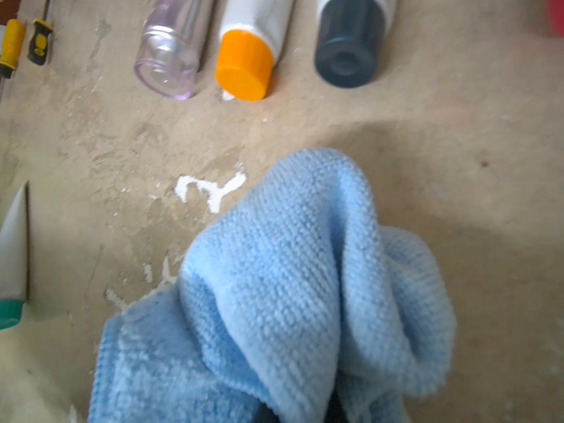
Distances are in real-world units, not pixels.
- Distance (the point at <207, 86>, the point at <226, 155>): 5 cm.
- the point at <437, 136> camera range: 9 cm.
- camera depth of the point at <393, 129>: 10 cm.
